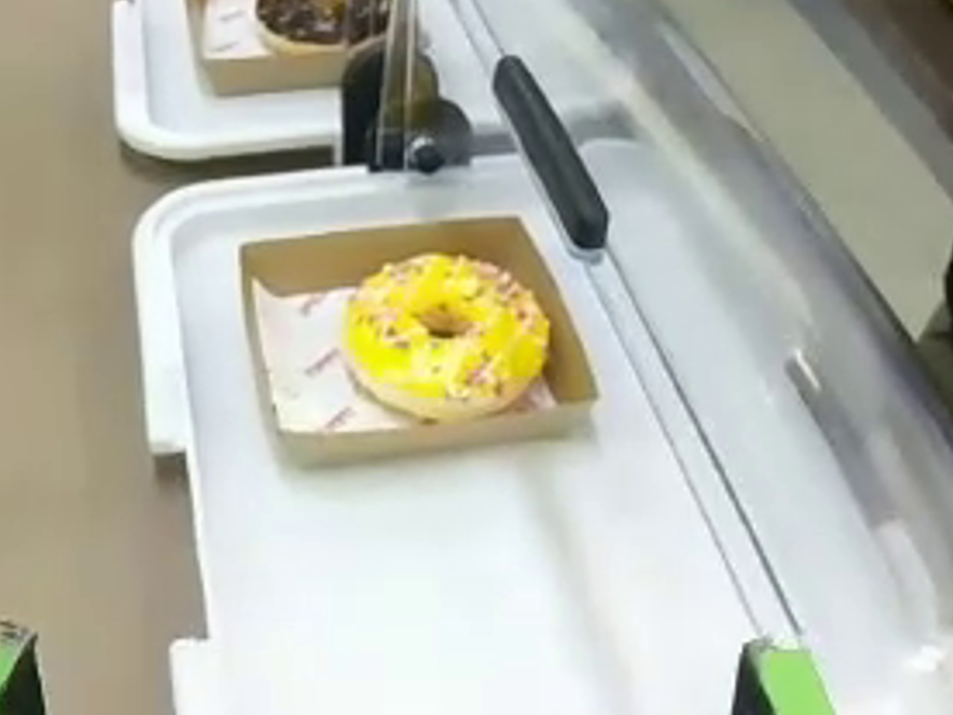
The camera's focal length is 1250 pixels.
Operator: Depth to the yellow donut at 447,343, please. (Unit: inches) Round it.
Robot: Looks like 22in.
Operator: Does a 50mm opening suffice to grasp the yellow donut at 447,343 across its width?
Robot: nope
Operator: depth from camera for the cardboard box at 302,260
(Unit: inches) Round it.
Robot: The depth is 24in.
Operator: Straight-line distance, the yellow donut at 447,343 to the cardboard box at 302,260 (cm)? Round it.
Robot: Around 10cm, point to point.
